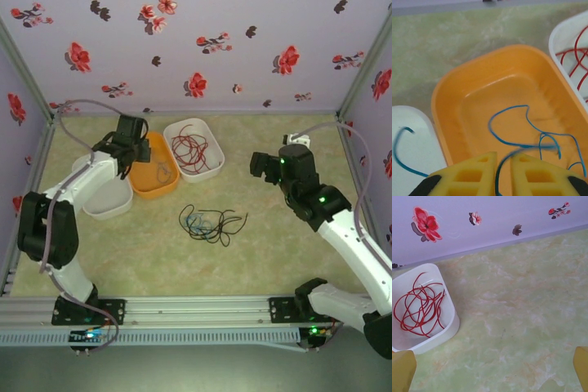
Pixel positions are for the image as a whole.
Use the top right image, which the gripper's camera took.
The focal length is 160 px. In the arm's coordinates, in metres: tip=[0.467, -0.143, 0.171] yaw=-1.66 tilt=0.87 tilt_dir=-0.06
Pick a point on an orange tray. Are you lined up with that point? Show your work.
Orange tray: at (438, 107)
Spot straight below the gripper: (507, 155)
Offset right in the picture ≈ -0.084 m
Offset up in the picture ≈ 0.054 m
Picture right, in the arm's axes = (cos(yaw), sin(yaw)) = (cos(-1.66), sin(-1.66)) = (-0.089, -0.996)
Picture up, in the arm's axes = (-sin(yaw), cos(yaw)) = (0.996, -0.089)
Move = offset right × picture right + offset up × picture up = -0.084 × (-0.089, -0.996) + 0.054 × (0.996, -0.089) = (0.061, 0.079) m
Goal = tip + move = (0.467, -0.143) + (0.061, 0.079) = (0.528, -0.064) m
Length of the move = √(0.061² + 0.079²) = 0.100 m
Lined up (within 0.02 m)? 0.100 ≥ 0.02, so no
